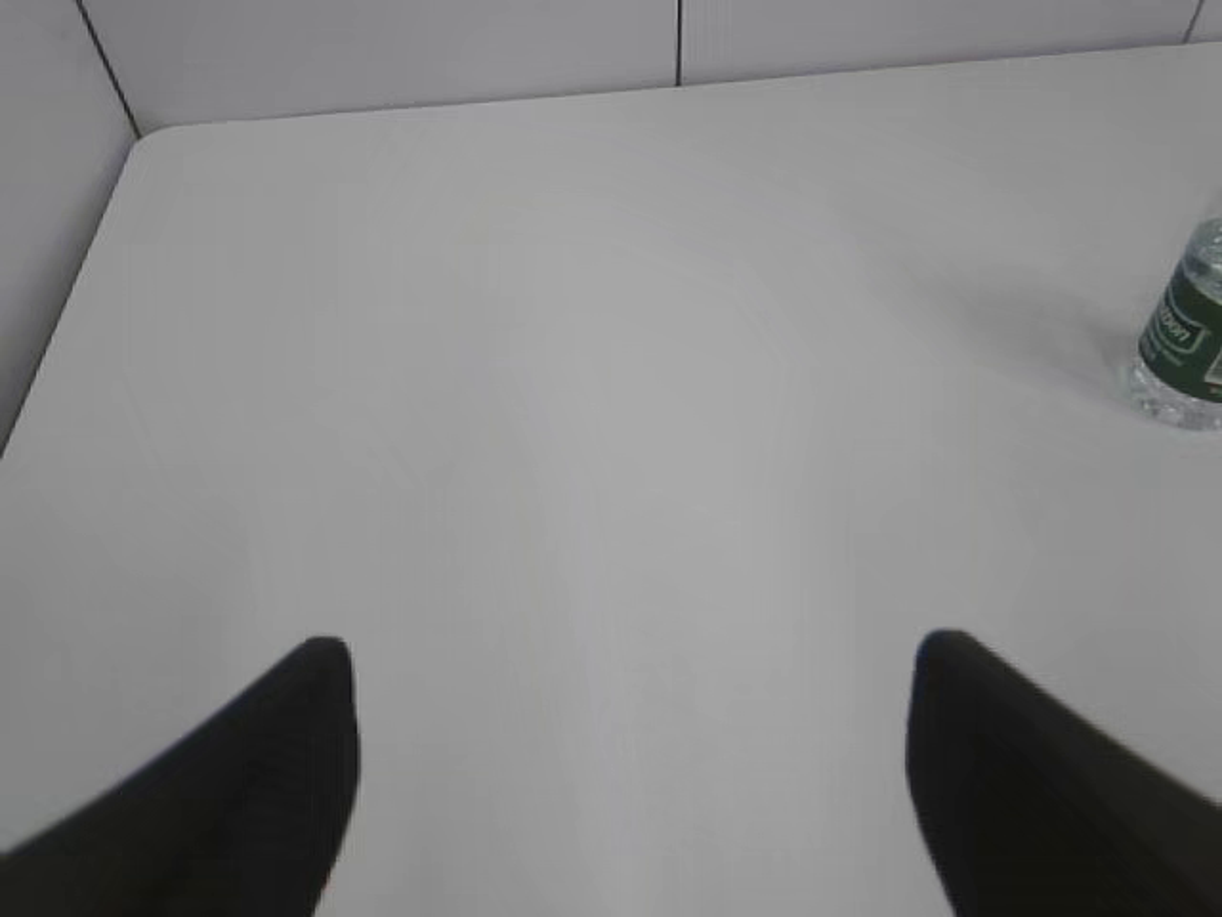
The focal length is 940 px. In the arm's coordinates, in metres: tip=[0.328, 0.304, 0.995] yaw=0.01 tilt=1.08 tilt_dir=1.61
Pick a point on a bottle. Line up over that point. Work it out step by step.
Bottle: pixel (1177, 367)
Where the gripper would land: below the image
Offset right in the image ≈ 0.243 m
Offset up in the image ≈ 0.255 m
Image right, in the arm's axes = (cos(yaw), sin(yaw)) = (cos(0.01), sin(0.01)) = (1.000, 0.010)
Image up, in the arm's axes = (-sin(yaw), cos(yaw)) = (-0.010, 1.000)
Move = offset right · image right + offset up · image up = 0.243 · (1.000, 0.010) + 0.255 · (-0.010, 1.000) = (0.240, 0.257) m
Target = tip + move = (0.328, 0.304) + (0.240, 0.257) = (0.568, 0.561) m
Distance to move = √(0.240² + 0.257²) = 0.352 m
Lined up already (within 0.02 m)? 0.352 ≥ 0.02, so no
